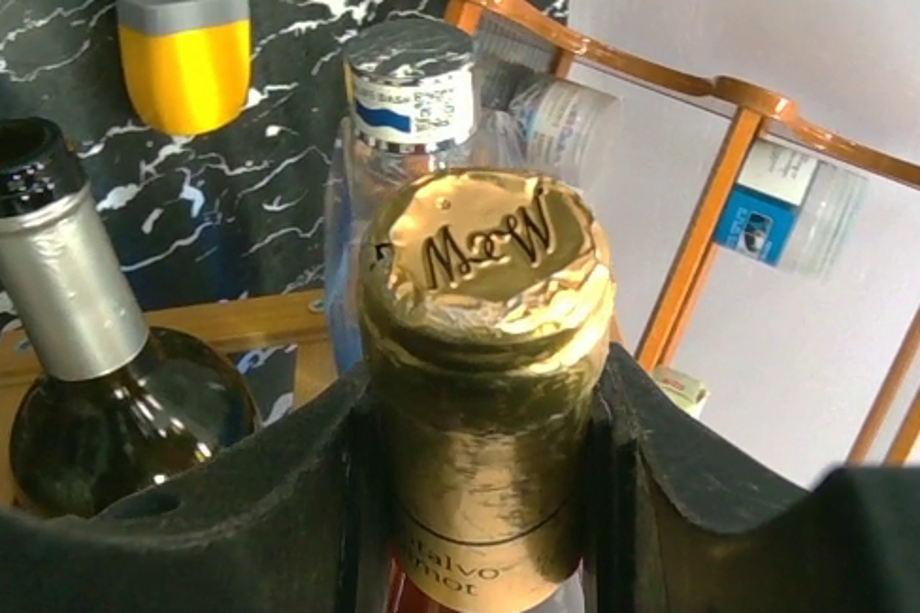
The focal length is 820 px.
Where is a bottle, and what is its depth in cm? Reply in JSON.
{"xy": [487, 291], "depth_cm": 9.3}
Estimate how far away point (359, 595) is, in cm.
9.9
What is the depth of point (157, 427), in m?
0.240
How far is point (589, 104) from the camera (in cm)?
47.4
